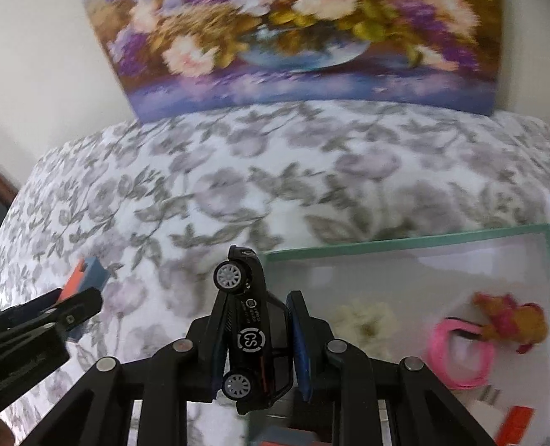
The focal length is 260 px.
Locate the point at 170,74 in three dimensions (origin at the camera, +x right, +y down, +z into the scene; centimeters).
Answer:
(-15.6, -23.1, 32.2)

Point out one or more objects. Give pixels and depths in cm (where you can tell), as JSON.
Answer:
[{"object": "pink band", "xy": [461, 357]}, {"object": "black toy car", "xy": [252, 332], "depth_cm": 8.8}, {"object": "cream clip", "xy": [365, 320], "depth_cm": 14.0}, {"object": "teal-rimmed white tray", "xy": [398, 242], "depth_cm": 17.7}, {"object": "flower painting", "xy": [294, 19], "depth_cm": 24.0}]

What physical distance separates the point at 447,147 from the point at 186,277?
0.32 meters

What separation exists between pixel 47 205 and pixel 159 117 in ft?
0.98

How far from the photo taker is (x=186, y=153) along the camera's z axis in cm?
32.2

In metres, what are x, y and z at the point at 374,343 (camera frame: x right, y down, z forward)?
(0.060, 0.070, 0.132)

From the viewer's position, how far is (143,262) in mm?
247

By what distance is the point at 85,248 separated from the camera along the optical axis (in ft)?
0.86

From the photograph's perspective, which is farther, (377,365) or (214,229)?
(214,229)

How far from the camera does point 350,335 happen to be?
13.6 centimetres

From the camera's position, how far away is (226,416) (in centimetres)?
15.8

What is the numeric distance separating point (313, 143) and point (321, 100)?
9.3cm

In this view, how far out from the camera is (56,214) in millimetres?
342

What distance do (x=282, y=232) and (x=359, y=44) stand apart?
251 millimetres

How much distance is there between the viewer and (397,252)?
187 mm

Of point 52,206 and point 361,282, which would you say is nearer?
point 361,282

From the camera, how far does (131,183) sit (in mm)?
320
